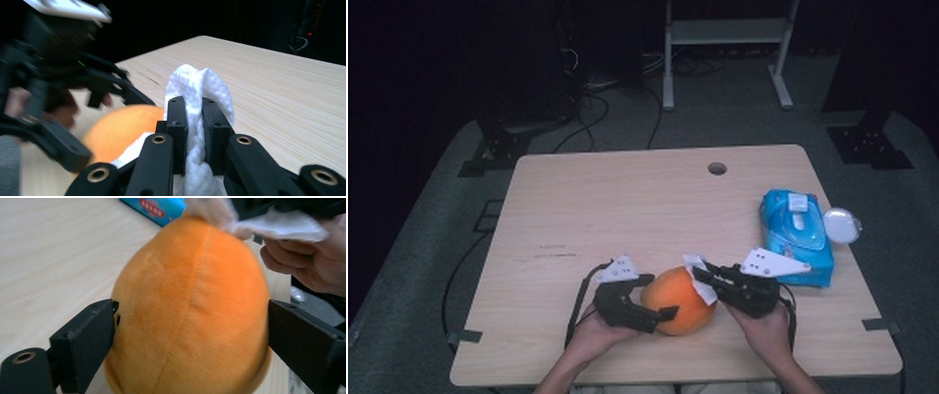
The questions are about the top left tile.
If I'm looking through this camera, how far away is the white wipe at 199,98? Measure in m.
The camera is 0.094 m from the white wipe at 199,98.

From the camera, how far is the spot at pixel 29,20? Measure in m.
Maybe 0.135 m.

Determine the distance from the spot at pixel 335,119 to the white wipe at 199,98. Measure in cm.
roughly 28.2 cm

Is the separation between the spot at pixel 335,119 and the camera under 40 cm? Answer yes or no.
Yes.

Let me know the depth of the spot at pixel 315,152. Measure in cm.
Somewhere near 21.7 cm.

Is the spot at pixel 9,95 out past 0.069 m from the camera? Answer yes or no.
Yes.

